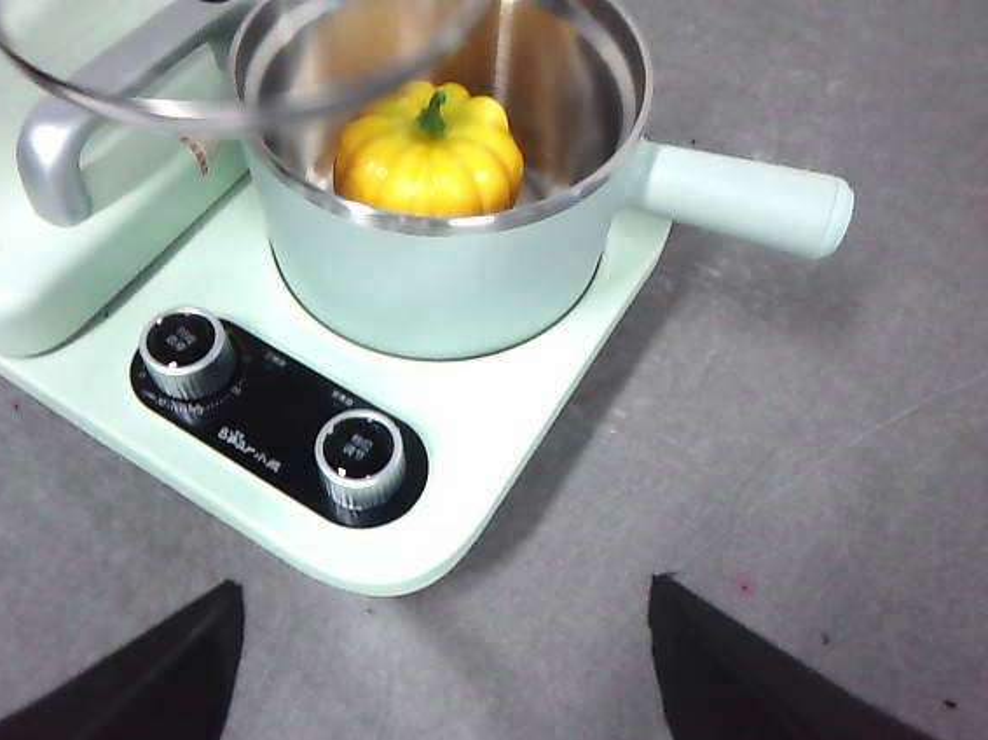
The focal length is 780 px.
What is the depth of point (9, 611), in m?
0.33
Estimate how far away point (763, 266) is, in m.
0.43
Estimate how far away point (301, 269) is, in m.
0.31
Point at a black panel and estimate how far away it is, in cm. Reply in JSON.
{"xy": [281, 421], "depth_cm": 31.5}
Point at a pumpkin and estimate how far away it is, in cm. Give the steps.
Pixel: (430, 156)
Opposite edges: (338, 144), (523, 155)
Apparent size = sqrt((523 - 338)^2 + (155 - 144)^2) = 185 px
Physical size ≈ 7.7 cm
Depth = focal length * physical size / apparent size = 780 * 7.7 / 185 = 32.5 cm
